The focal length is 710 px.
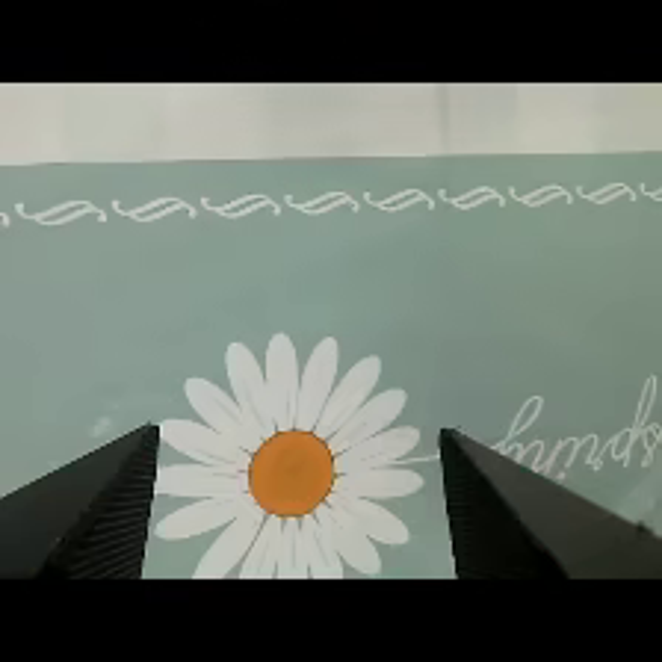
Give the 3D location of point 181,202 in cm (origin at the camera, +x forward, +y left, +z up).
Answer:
(28.0, 5.0, 5.5)

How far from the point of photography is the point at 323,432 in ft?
0.984

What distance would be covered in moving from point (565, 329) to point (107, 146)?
8.51 inches

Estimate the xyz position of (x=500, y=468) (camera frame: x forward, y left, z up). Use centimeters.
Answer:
(10.0, -2.7, -1.8)

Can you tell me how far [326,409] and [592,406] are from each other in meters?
0.132

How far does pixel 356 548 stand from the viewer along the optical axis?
307mm

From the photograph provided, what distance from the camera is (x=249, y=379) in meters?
0.290

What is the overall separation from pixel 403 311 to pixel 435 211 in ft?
0.152

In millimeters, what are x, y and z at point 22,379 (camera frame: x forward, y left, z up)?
(267, 108, -14)

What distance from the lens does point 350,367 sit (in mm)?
302

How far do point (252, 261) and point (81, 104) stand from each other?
0.088 metres

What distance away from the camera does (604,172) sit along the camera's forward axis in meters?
0.331

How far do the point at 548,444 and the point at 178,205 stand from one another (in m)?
0.198

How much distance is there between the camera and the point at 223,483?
29.0 centimetres

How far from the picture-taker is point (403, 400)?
1.015ft

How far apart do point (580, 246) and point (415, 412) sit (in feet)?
0.364

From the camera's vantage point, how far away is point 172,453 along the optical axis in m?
0.283

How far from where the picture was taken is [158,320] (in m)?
0.280
